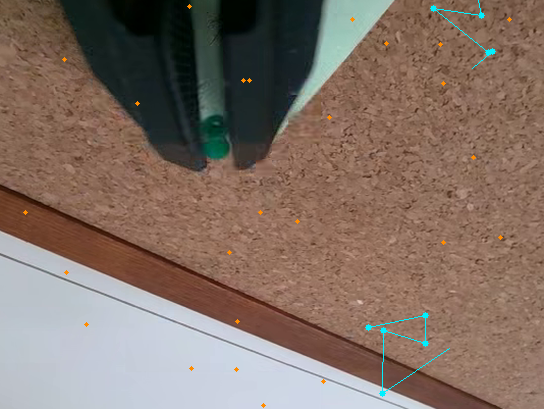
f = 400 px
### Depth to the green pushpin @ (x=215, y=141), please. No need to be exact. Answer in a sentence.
It's 96 millimetres away.

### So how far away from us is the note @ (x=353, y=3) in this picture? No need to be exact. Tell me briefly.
Depth: 90 millimetres.

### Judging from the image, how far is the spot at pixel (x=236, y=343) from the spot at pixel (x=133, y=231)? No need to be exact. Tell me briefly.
Somewhere around 86 millimetres.

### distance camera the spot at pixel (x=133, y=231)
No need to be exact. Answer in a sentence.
It's about 135 millimetres away.

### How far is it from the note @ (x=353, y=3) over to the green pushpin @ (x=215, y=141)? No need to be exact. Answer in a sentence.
The distance is about 45 millimetres.

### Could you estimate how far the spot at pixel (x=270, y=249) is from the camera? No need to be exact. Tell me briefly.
Looks like 140 millimetres.

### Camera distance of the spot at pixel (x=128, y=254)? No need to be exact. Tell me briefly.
Around 140 millimetres.

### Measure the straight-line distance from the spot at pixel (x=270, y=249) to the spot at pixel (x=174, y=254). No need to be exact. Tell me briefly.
approx 34 millimetres

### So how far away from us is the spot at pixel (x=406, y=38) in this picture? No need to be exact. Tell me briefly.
Around 96 millimetres.

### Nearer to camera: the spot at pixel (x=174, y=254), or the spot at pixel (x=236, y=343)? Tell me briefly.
Going with the spot at pixel (x=174, y=254).

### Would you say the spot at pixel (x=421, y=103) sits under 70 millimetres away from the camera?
No.

